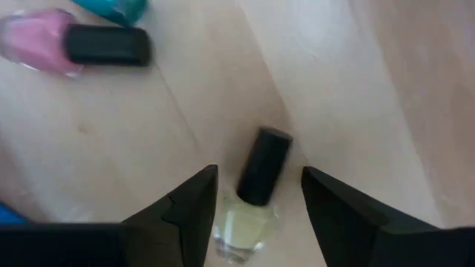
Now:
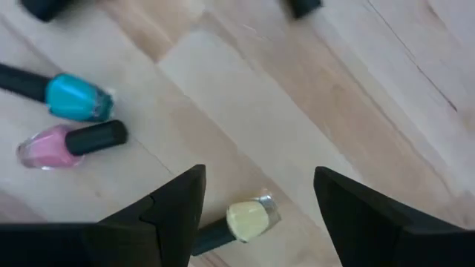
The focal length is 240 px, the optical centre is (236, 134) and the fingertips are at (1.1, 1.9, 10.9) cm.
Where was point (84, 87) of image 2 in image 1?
out of view
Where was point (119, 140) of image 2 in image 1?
[136, 59]
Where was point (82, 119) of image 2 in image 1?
[99, 13]
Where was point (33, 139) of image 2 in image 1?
[16, 17]
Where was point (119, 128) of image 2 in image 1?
[143, 43]
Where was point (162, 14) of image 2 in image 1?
out of view
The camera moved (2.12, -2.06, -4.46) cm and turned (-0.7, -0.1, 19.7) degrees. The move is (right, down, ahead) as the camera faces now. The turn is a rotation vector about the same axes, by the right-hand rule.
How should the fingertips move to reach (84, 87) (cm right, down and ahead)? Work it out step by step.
Same point in image 1: out of view, so can't triangulate
Estimated depth ≈ 13.7 cm
Right of the camera = (x − centre x) × depth / focal length = (84 − 236) × 13.7 / 240 = -8.7 cm
Down from the camera = (y − centre y) × depth / focal length = (87 − 134) × 13.7 / 240 = -2.7 cm
From the fingertips = (right, down, depth) − fingertips = (-8.7, -2.7, 13.7) − (1.1, 1.9, 10.9) = (-9.8, -4.6, 2.8) cm
Would the fingertips close on that exact spot? no
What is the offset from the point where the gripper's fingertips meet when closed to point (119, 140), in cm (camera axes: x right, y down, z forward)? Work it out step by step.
Same point in image 1: (136, 59)
Lens distortion: small
Without the rotation = (136, 59) rotated by (0.7, 0.1, -19.7) degrees = (116, 94)
Shift in y = 94 − 140 = -46 px
Pixels from centre = 94 − 134 = -40 px
Depth = (focal length × move down − pixels from centre × move ahead) / shift = (240 × (-2.06) − (-40) × (-4.46)) / (-46) = (-494.4 − 178.4) / (-46) = -672.8 / (-46) = 14.6 cm
Right of the camera = (x − centre x) × depth / focal length = (119 − 236) × 14.6 / 240 = -7.1 cm
Down from the camera = (y − centre y) × depth / focal length = (140 − 134) × 14.6 / 240 = 0.4 cm
From the fingertips = (right, down, depth) − fingertips = (-7.1, 0.4, 14.6) − (1.1, 1.9, 10.9) = (-8.2, -1.5, 3.7) cm
Would the fingertips close on that exact spot? no
